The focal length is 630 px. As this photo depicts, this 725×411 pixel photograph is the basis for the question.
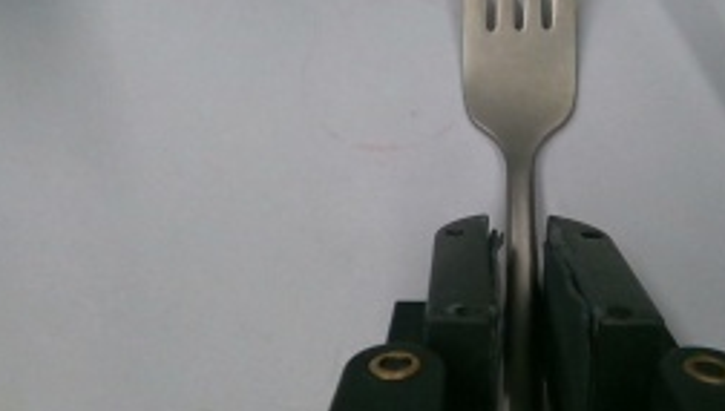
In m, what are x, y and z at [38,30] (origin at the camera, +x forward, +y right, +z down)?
(0.158, -0.074, -0.041)

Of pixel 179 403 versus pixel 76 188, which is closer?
pixel 179 403

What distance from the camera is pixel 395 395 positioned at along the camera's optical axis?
6.2cm

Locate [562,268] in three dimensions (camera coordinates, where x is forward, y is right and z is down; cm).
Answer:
(7.9, 2.6, 0.8)

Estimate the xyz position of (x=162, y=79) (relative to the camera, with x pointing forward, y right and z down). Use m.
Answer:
(0.145, -0.043, -0.028)

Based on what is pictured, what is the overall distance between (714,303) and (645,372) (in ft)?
0.158

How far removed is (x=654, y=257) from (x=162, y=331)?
92 millimetres

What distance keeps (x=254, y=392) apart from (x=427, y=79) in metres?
0.070

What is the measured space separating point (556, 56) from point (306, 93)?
0.053 metres

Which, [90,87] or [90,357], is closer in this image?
[90,357]

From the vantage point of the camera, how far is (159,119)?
14.1 cm

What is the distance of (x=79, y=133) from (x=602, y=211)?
0.111 m

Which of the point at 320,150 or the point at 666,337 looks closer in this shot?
the point at 666,337

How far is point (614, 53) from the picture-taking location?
0.407 ft

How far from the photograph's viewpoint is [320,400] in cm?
11.0

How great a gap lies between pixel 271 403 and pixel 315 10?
8.5cm

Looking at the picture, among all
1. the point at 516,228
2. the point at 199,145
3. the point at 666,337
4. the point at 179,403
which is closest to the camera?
the point at 666,337

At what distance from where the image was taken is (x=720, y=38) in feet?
0.394

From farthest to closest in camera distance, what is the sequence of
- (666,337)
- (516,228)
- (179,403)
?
1. (179,403)
2. (516,228)
3. (666,337)

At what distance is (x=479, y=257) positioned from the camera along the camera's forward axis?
0.275 ft

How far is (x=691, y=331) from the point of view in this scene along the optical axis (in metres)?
0.101

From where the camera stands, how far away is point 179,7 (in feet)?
0.499

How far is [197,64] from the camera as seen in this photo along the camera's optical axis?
145 mm
